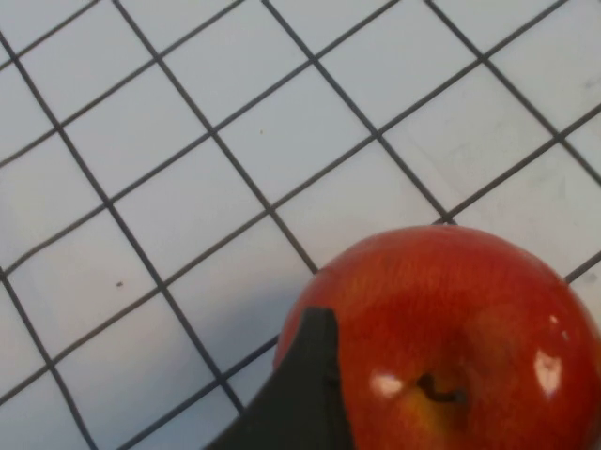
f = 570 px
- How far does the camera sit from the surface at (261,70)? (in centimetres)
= 21.2
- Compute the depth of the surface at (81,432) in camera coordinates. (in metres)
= 0.199
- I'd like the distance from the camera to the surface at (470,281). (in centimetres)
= 12.4
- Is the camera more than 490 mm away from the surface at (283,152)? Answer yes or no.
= No.
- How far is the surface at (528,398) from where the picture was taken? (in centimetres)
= 11.3
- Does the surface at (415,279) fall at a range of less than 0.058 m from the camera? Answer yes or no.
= No.
